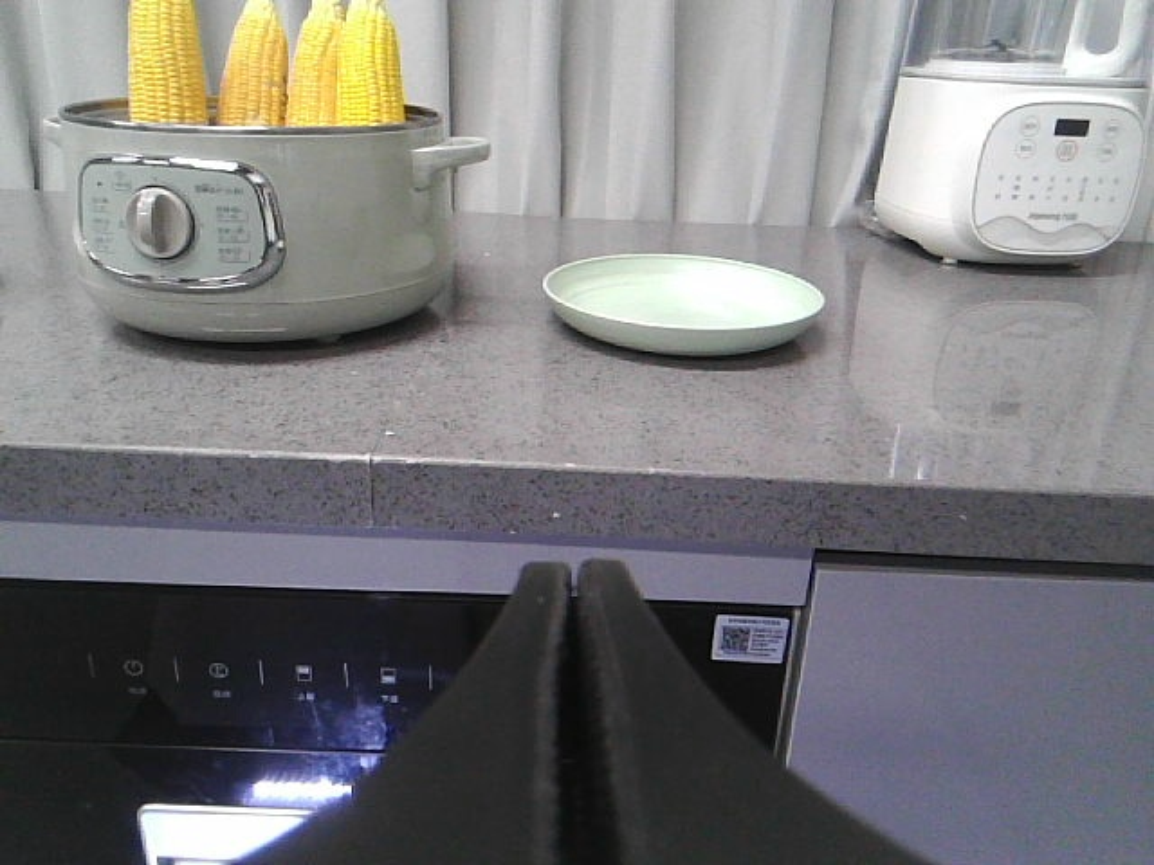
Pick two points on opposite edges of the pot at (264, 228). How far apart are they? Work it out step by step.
True span ≈ 12.2 cm
Edge pixels: (261, 339), (267, 128)
Span in pixels = √((267 − 261)² + (339 − 128)²) = 211 px
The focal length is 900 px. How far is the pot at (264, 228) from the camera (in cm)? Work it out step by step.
Distance from the camera = focal length × true span ÷ span in pixels = 900 × 12.2 ÷ 211 = 52.0 cm
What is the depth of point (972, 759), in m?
0.512
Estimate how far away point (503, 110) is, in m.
0.999
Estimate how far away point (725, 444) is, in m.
0.467
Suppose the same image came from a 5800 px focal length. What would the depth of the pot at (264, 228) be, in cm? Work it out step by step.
Distance from the camera = focal length × true span ÷ span in pixels = 5800 × 12.2 ÷ 211 = 335.4 cm
